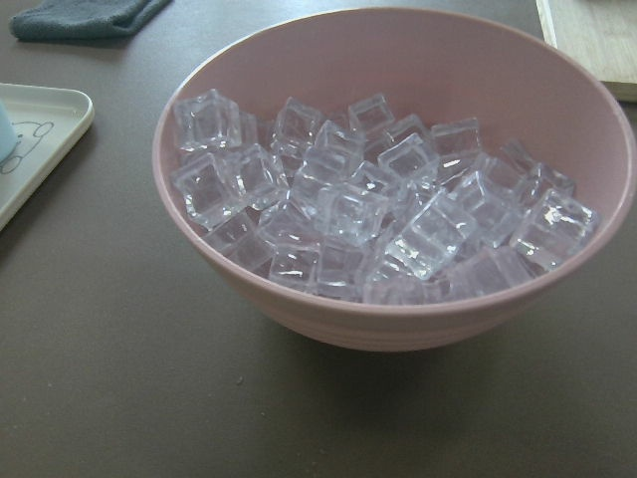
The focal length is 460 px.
The surface at 254,284 sits 14.7 cm from the camera.
In camera coordinates, the surface at 484,238 has a depth of 17.8 cm.
The camera sees the surface at 367,15 at a depth of 26.0 cm.
